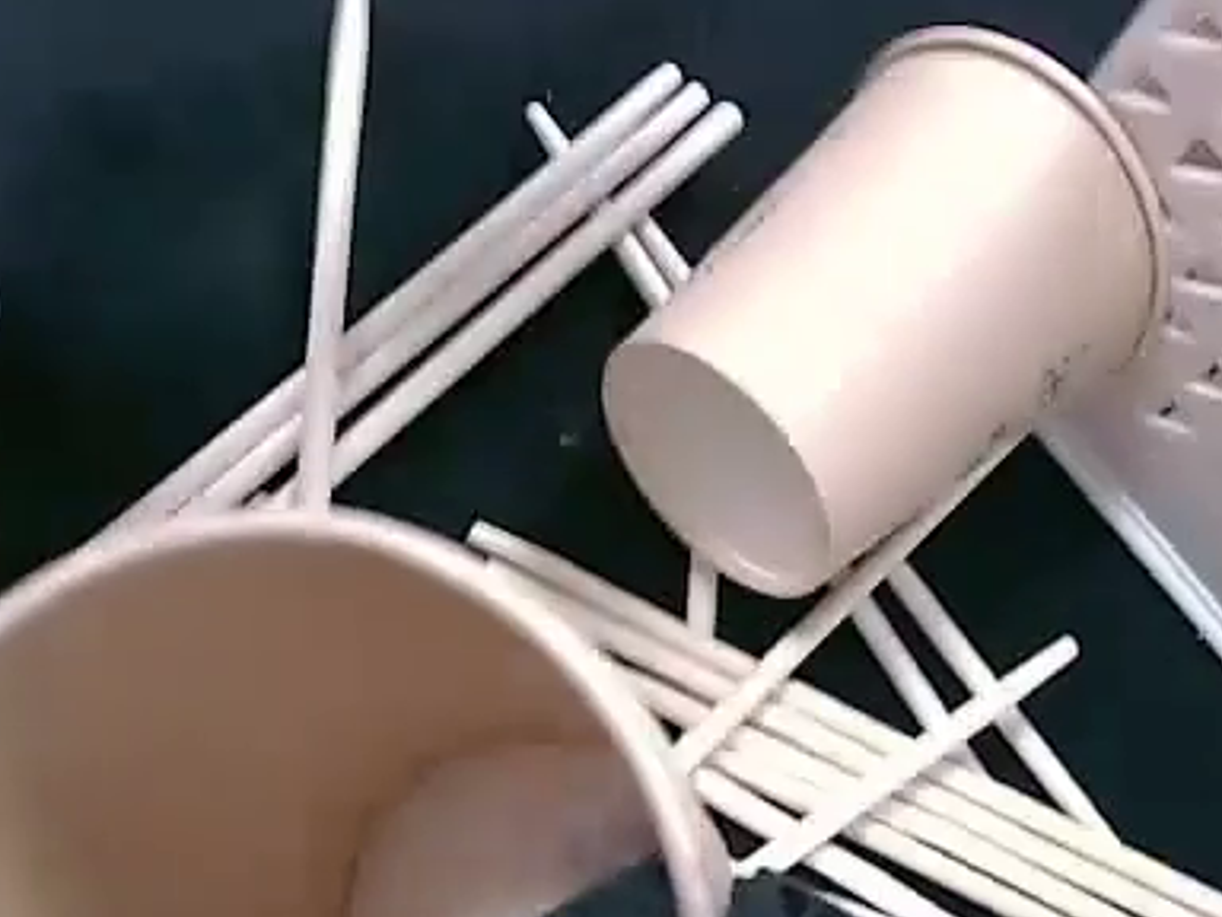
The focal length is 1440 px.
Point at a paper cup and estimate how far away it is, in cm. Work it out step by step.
Pixel: (946, 269)
Opposite edges: (698, 548), (1100, 101)
Size in pixels = √((1100 − 698)² + (548 − 101)²) = 601 px
Real size ≈ 10.1 cm
Depth = focal length × real size ÷ size in pixels = 1440 × 10.1 ÷ 601 = 24.2 cm
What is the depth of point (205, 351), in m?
0.261
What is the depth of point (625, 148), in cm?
29.1
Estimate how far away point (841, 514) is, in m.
0.234
